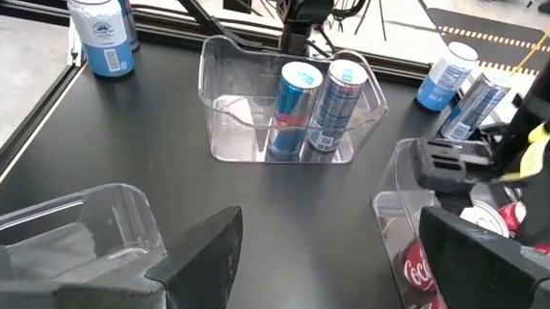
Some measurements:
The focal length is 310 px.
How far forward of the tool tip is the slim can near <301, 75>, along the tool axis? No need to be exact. That'd be 0.31 m.
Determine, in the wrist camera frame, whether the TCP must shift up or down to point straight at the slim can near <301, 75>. Move up in the image.
